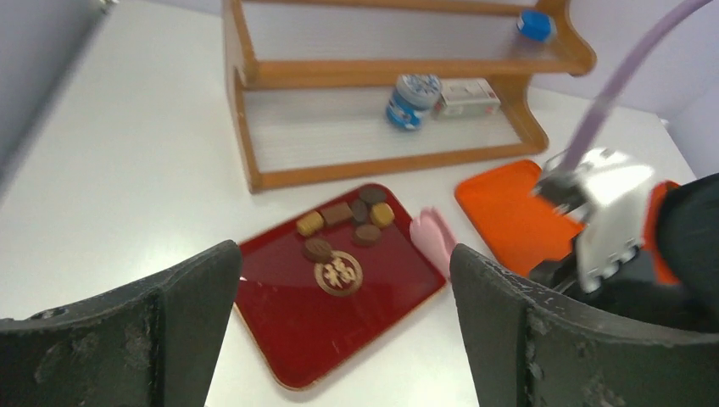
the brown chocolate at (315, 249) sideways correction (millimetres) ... 45 left
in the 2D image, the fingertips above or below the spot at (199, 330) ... above
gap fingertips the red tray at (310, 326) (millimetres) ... 272
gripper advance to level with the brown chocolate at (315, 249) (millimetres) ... 148
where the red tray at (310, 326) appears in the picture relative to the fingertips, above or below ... below
